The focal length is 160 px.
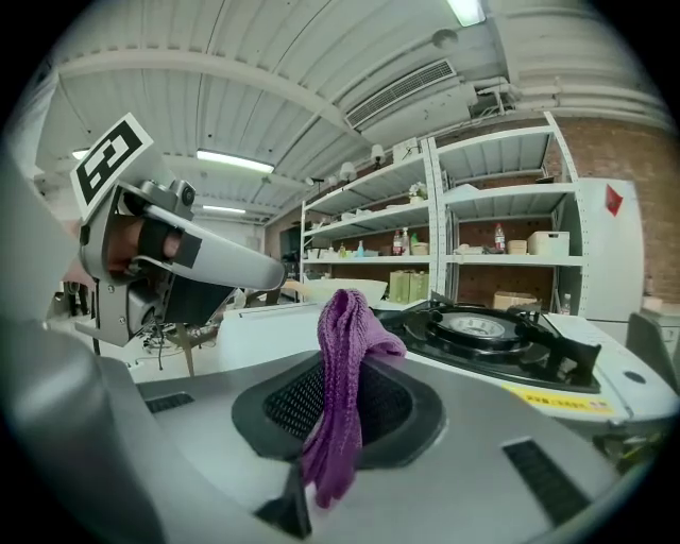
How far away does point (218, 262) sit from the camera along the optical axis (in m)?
0.084

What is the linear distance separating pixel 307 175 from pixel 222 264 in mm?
3815

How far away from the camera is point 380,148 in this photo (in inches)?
57.47

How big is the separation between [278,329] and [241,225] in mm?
6438

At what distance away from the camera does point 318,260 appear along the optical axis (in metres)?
2.142

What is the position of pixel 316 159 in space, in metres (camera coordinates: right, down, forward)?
(-0.460, -2.109, 2.629)

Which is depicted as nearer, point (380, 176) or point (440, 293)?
point (440, 293)

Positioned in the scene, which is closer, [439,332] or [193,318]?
[193,318]

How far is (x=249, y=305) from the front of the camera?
1.908 metres

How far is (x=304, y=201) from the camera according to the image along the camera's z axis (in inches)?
99.48

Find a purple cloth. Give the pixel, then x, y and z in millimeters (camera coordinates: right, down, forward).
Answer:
(345,373), at (3, 57, 83)

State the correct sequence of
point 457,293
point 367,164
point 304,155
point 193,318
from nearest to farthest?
point 193,318
point 457,293
point 367,164
point 304,155

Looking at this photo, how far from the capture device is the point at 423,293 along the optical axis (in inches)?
45.73

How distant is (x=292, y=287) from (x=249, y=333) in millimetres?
164

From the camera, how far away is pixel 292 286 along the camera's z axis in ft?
1.414

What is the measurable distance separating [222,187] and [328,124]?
3.261 m

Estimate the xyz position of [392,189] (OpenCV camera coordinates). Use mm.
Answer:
(617, -991, 1745)

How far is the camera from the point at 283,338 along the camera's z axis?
306 millimetres
